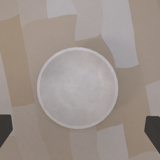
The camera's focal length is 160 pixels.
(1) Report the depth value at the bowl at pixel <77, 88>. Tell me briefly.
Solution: 18.3 centimetres, roughly.
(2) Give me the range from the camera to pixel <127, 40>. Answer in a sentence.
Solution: It's roughly 18.3 centimetres from the lens.
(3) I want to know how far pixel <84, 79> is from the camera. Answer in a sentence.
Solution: Its depth is about 18.3 centimetres.
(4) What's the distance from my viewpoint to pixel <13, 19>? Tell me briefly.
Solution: Around 19.4 centimetres.
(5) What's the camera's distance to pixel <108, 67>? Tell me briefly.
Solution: Approximately 16.6 centimetres.
